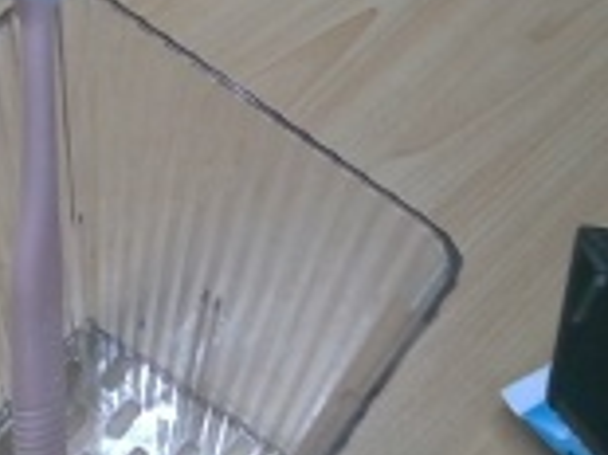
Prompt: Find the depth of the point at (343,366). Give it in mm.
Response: About 180 mm.

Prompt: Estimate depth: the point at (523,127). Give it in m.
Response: Roughly 0.321 m from the viewpoint.

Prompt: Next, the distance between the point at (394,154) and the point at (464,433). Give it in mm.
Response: 102 mm

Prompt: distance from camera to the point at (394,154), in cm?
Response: Depth: 30.2 cm.

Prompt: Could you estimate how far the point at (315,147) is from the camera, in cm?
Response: Its depth is about 15.1 cm.

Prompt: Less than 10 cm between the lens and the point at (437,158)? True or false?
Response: false

